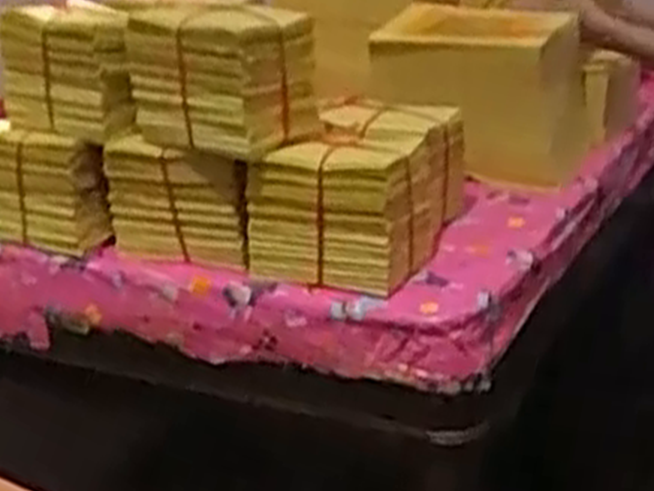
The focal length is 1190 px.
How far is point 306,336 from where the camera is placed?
1275mm

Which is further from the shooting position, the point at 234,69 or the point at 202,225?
the point at 202,225

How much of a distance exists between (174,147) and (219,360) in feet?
0.807

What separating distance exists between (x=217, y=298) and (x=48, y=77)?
1.040 ft

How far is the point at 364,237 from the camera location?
1.230m

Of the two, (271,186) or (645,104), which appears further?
(645,104)

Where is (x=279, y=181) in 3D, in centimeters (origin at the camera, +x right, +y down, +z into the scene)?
(-4.9, -6.6, 123.8)

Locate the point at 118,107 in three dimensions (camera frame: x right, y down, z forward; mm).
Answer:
(-230, -154, 1339)

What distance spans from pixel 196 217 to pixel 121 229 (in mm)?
111

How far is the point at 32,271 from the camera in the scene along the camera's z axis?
1.440m

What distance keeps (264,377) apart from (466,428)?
0.814 ft

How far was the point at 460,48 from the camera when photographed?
1448 millimetres

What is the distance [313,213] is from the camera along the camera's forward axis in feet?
4.065

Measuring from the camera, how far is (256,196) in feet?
4.139

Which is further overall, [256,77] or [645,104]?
[645,104]

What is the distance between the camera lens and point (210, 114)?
1.240 meters

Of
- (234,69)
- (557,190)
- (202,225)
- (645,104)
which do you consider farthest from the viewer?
(645,104)

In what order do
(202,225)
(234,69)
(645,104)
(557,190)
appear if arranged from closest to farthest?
(234,69) → (202,225) → (557,190) → (645,104)

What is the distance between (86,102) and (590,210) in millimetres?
593

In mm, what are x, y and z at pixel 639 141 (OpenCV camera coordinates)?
(487, -162, 1823)

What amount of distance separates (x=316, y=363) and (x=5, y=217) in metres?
0.433

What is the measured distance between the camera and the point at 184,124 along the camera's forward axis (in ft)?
4.201

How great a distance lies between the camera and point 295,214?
1.250 metres
